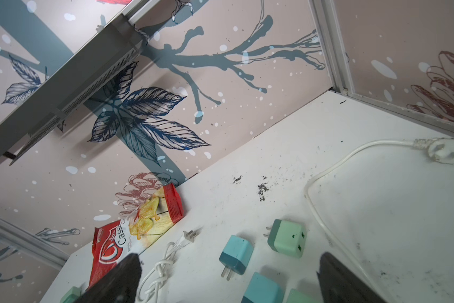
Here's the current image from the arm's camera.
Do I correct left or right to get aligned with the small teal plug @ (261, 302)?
right
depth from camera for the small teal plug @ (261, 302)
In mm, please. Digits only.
220
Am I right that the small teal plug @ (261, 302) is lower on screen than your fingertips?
yes
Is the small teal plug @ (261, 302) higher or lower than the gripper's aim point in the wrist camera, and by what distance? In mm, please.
down by 159
